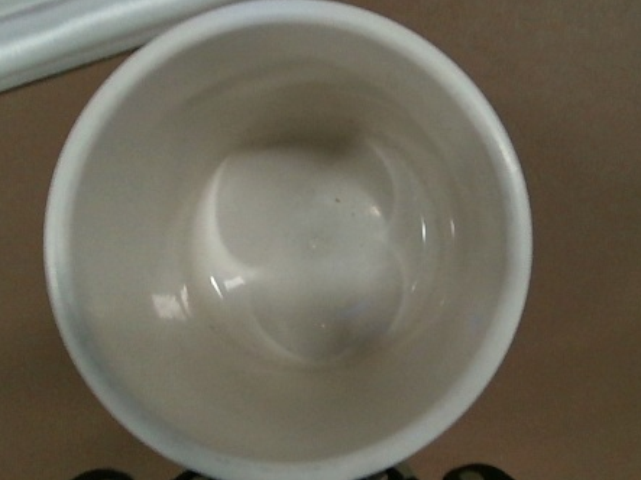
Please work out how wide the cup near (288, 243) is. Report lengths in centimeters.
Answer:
Something like 10.6 cm.
